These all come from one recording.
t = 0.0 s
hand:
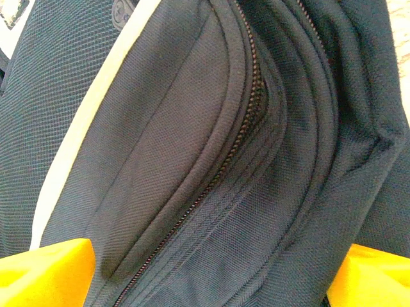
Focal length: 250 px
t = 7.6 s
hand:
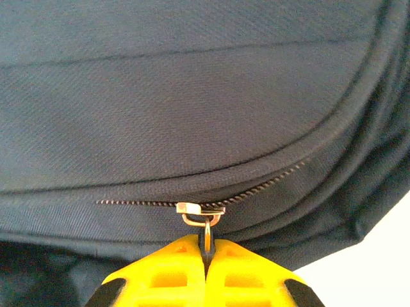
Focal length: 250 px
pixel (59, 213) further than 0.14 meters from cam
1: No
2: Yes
1
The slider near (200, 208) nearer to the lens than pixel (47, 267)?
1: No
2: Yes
2
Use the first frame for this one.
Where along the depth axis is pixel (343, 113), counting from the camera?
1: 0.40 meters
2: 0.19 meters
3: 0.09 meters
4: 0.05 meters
3
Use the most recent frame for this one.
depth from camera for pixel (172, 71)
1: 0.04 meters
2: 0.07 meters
2
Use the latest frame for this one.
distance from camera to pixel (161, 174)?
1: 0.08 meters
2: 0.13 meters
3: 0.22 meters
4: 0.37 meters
1
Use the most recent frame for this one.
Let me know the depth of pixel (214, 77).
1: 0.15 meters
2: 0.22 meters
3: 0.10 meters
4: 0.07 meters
4
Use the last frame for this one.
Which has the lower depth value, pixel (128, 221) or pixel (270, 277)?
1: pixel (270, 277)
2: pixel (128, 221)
1
